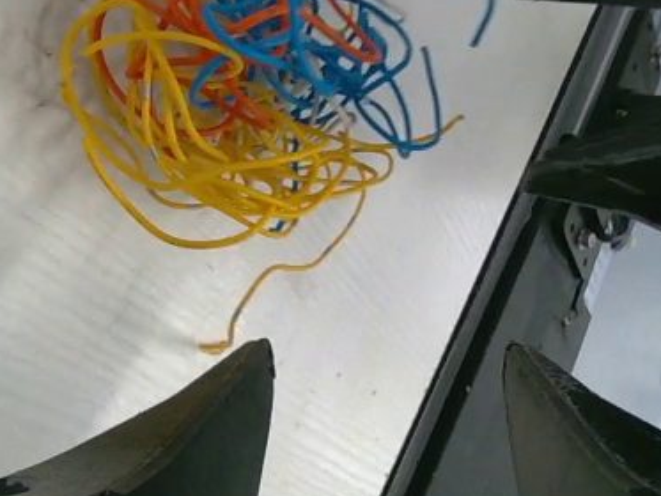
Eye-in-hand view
| point <534, 29> z distance from camera | 37.3 cm |
| which farther point <91, 349> vs point <642, 192> | Point <91, 349> |
| depth reading for point <459, 252> | 34.3 cm |
| distant one of point <458, 87>, point <172, 273> | Point <458, 87> |
| camera depth of point <645, 245> | 59.2 cm |
| straight-line distance point <645, 245> to point <172, 273> | 50.1 cm |
